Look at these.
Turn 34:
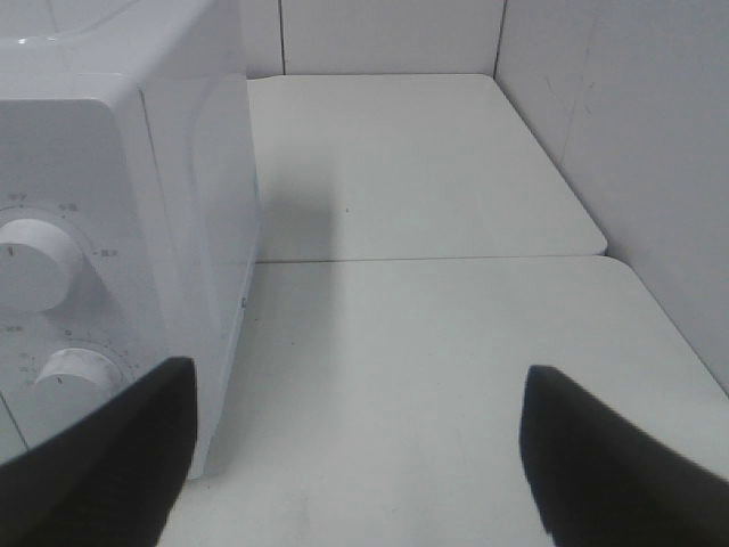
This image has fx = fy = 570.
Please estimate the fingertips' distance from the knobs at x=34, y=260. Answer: 17.6 cm
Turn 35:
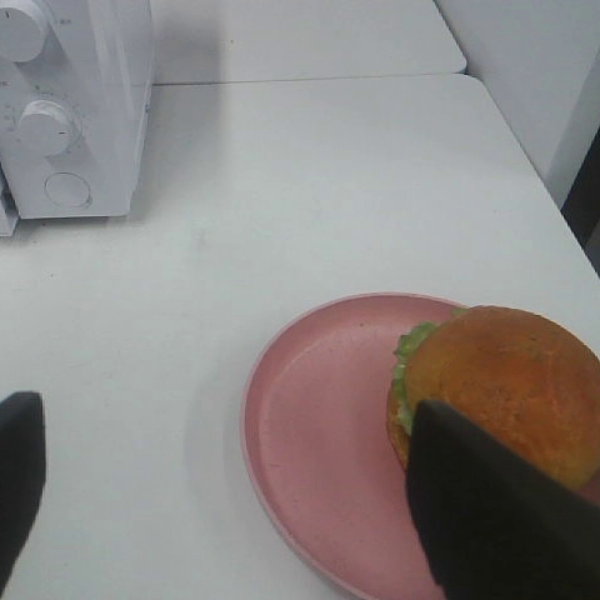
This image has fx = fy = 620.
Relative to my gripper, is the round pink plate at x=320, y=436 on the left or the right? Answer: right
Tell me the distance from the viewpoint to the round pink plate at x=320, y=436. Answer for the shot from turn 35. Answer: 38.9 cm
